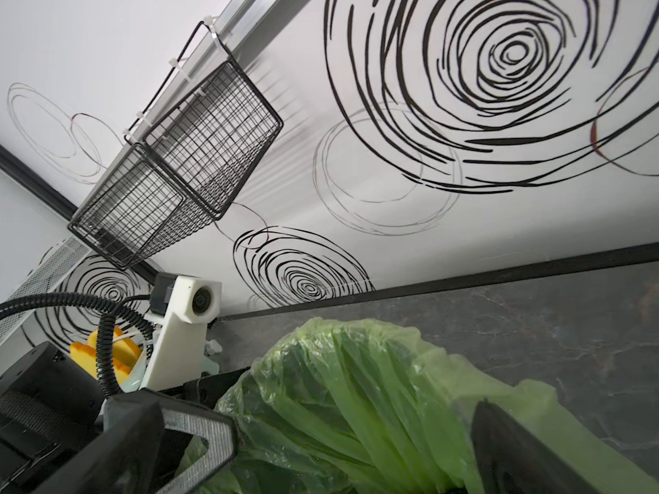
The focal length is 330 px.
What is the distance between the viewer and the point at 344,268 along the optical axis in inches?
23.81

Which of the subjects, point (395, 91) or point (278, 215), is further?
point (278, 215)

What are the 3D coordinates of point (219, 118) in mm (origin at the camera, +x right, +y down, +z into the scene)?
(-143, -155, 411)

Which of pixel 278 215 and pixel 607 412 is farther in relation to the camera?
pixel 278 215

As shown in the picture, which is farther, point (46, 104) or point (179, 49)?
point (46, 104)

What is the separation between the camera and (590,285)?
0.37 m

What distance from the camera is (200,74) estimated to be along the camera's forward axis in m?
0.36

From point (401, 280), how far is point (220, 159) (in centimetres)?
34.4

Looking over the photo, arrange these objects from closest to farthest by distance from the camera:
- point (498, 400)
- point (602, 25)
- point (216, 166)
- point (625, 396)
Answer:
point (498, 400)
point (602, 25)
point (625, 396)
point (216, 166)

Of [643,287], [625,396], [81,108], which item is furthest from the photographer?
[81,108]

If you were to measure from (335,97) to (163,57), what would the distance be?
0.751 ft

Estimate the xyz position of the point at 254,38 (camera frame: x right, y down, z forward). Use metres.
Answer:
(-0.083, -0.216, 0.350)

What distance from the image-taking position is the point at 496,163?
0.37 m

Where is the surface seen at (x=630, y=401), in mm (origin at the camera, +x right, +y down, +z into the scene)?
(253, 120, 291)

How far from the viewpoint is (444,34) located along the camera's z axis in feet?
0.98

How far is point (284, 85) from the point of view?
0.38 m

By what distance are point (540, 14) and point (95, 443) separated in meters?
0.37

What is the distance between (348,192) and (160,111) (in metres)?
0.28

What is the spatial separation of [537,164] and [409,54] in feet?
0.58

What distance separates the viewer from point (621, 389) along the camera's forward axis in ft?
0.98

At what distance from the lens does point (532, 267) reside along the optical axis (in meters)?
0.44

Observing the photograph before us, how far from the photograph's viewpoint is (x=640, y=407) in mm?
285

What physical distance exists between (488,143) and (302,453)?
331mm
